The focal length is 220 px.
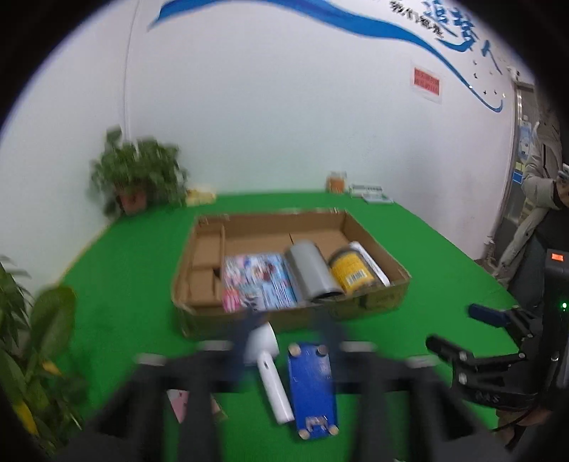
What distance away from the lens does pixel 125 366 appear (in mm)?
261

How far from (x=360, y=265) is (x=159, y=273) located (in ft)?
1.520

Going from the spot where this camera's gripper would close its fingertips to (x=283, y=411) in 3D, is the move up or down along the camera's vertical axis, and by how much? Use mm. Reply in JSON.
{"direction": "down", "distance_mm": 172}

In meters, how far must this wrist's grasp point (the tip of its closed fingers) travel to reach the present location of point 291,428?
0.219

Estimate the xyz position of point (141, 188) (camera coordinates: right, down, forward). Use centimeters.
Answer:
(-66.1, -26.0, 82.5)

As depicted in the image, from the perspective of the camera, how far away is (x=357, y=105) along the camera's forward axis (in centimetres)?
87.8

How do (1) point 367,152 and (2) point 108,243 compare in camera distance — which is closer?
(2) point 108,243

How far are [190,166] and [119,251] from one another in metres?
0.549

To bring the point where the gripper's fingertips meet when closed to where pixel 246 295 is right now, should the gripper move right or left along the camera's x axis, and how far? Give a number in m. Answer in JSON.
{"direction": "left", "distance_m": 0.068}

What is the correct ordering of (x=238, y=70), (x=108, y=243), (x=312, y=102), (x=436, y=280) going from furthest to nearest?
(x=312, y=102) > (x=238, y=70) > (x=108, y=243) > (x=436, y=280)

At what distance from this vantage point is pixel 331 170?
41.05 inches

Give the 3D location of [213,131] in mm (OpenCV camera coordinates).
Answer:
(-327, -516, 862)

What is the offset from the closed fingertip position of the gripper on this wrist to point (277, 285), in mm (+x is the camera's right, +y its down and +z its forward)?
(-14, 41, 271)

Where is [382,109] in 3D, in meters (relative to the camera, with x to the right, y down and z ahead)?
(0.508, -0.704, 0.895)

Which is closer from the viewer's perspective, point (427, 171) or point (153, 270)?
point (153, 270)

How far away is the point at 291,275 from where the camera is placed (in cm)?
40.2

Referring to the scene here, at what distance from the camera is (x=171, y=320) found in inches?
14.47

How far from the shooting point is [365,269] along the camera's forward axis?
36.7cm

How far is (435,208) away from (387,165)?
57.8cm

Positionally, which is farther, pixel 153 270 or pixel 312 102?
pixel 312 102

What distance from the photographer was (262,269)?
0.438 metres

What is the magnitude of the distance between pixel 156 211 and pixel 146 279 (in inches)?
19.58

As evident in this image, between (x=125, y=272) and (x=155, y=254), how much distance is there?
108 millimetres

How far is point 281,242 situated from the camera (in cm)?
60.2

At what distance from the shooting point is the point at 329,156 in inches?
39.54

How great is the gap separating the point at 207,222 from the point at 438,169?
141.6 centimetres

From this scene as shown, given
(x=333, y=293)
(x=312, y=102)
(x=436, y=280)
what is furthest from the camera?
(x=312, y=102)
